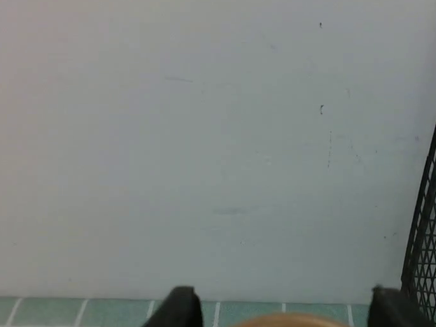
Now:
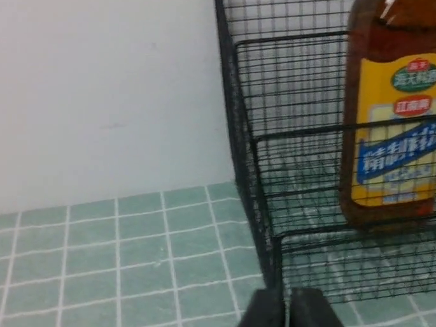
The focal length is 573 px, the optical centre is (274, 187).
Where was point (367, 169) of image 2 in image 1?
out of view
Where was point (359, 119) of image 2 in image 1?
out of view
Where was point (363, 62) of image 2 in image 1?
out of view
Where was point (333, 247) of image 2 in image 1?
out of view
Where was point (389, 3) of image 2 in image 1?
out of view
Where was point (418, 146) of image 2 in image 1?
out of view
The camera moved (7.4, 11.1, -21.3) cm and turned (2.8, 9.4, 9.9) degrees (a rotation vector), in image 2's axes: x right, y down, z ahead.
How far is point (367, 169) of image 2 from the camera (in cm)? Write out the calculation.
In image 1: out of view, so can't triangulate
Estimated depth ≈ 46.2 cm
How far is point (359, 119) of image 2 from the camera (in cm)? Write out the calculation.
In image 1: out of view, so can't triangulate
Estimated depth ≈ 44.0 cm
